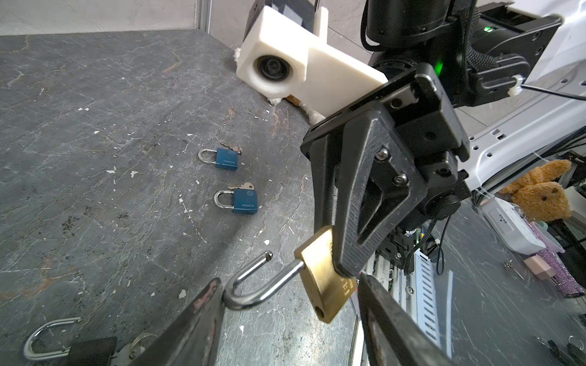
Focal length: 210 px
point [352, 292] further than 200 mm from cam
True or false?
False.
Which sits further from the lens, point [467, 24] or the rectangular brass padlock @ [324, 286]? Answer in a sentence.
My answer is point [467, 24].
depth from camera for point [113, 75]
Tell me briefly.
Looks like 379 mm.
Estimate depth: the curved silver steel shackle @ [255, 295]. Tell me briefly.
Estimated at 87 mm.
